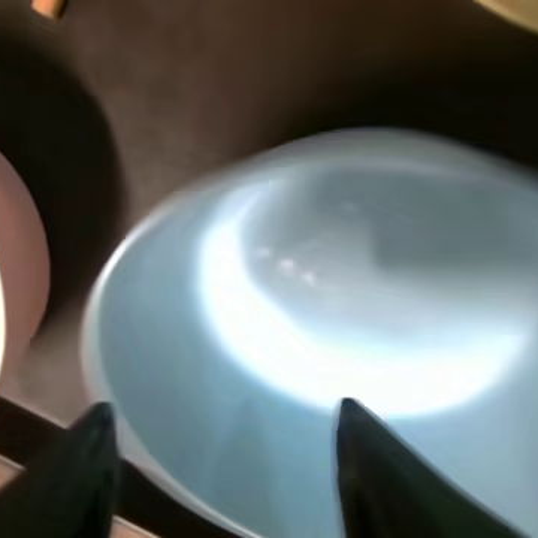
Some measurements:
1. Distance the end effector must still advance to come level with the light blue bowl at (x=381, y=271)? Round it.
Approx. 0.06 m.
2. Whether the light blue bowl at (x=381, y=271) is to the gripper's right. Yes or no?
yes
